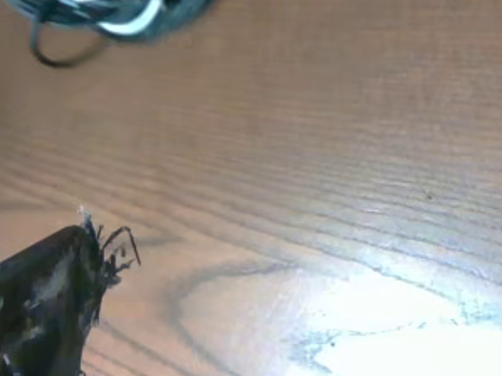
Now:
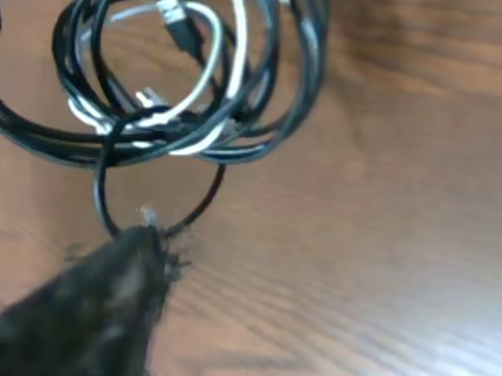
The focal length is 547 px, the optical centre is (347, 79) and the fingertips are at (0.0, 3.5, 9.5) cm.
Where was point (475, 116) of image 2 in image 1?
out of view
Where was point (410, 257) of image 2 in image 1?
[271, 123]
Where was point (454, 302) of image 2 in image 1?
[314, 160]
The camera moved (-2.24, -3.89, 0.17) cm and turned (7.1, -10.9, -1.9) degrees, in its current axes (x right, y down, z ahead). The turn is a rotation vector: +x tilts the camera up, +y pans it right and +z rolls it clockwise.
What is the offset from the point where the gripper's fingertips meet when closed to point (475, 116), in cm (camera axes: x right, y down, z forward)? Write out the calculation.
In image 1: out of view, so can't triangulate
Estimated depth ≈ 32.4 cm
Right of the camera = (x - centre x) * depth / focal length = (475 - 347) * 32.4 / 547 = 7.6 cm
Down from the camera = (y - centre y) * depth / focal length = (116 - 79) * 32.4 / 547 = 2.2 cm
From the fingertips = (right, down, depth) - fingertips = (7.6, 2.2, 32.4) - (0.0, 3.5, 9.5) = (7.6, -1.3, 22.9) cm
Would the fingertips close on that exact spot? no
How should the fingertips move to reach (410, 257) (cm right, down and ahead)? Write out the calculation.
In image 1: (271, 123)
Lens distortion: small
Without the rotation = (271, 123) rotated by (-7.1, 10.9, 1.9) degrees = (373, 191)
Shift in y = 191 - 257 = -66 px
Pixels from centre = 191 - 79 = 112 px
Depth = (focal length * move down - pixels from centre * move ahead) / shift = (547 * (-3.89) - 112 * 0.17) / (-66) = (-2127.83 - 19.04) / (-66) = -2146.87 / (-66) = 32.5 cm
Right of the camera = (x - centre x) * depth / focal length = (410 - 347) * 32.5 / 547 = 3.7 cm
Down from the camera = (y - centre y) * depth / focal length = (257 - 79) * 32.5 / 547 = 10.6 cm
From the fingertips = (right, down, depth) - fingertips = (3.7, 10.6, 32.5) - (0.0, 3.5, 9.5) = (3.7, 7.1, 23.0) cm
Would the fingertips close on that exact spot? no
